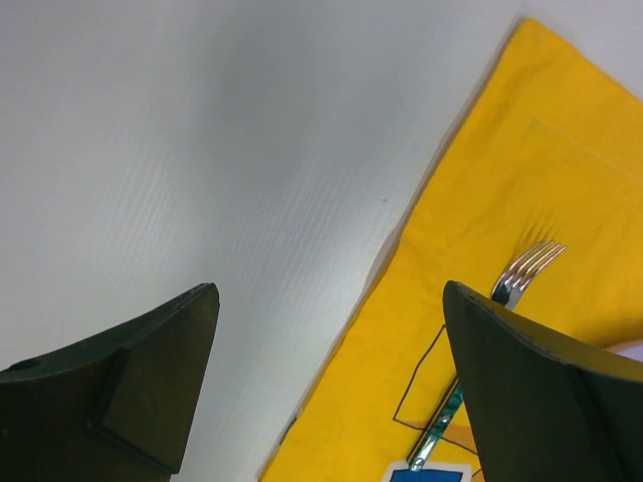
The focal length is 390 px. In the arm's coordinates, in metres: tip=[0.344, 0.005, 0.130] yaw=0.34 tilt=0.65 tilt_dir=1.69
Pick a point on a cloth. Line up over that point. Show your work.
Cloth: at (544, 161)
Going straight down, the gripper lands at: (303, 229)
Gap right in the picture ≈ 0.165 m
Gap up in the picture ≈ 0.043 m
Picture right, in the arm's axes = (cos(yaw), sin(yaw)) = (cos(0.34), sin(0.34)) = (0.943, 0.333)
Picture up, in the arm's axes = (-sin(yaw), cos(yaw)) = (-0.333, 0.943)
Move = gap right * picture right + gap up * picture up = 0.165 * (0.943, 0.333) + 0.043 * (-0.333, 0.943) = (0.141, 0.095) m
Target = tip + move = (0.344, 0.005) + (0.141, 0.095) = (0.485, 0.100) m
Length of the move = sqrt(0.141^2 + 0.095^2) = 0.170 m
Lined up to begin with (within 0.02 m)? 0.170 >= 0.02, so no
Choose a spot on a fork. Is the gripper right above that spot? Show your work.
Fork: at (518, 275)
Going straight down, the gripper lands at: (303, 229)
Gap right in the picture ≈ 0.157 m
Gap up in the picture ≈ -0.040 m
Picture right, in the arm's axes = (cos(yaw), sin(yaw)) = (cos(0.34), sin(0.34)) = (0.943, 0.333)
Picture up, in the arm's axes = (-sin(yaw), cos(yaw)) = (-0.333, 0.943)
Move = gap right * picture right + gap up * picture up = 0.157 * (0.943, 0.333) + (-0.040) * (-0.333, 0.943) = (0.161, 0.015) m
Target = tip + move = (0.344, 0.005) + (0.161, 0.015) = (0.505, 0.020) m
Length of the move = sqrt(0.161^2 + 0.015^2) = 0.162 m
Lined up (within 0.02 m)? 0.162 >= 0.02, so no
